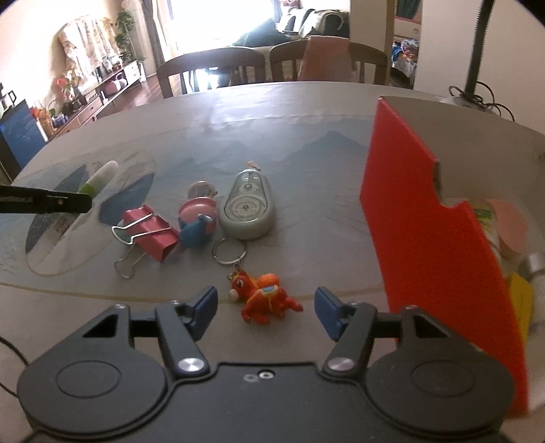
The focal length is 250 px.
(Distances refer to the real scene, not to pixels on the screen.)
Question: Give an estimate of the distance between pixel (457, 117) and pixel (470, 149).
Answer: roughly 4.3cm

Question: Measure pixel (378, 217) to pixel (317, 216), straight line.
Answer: roughly 5.9cm

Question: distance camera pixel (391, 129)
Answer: roughly 14.6cm

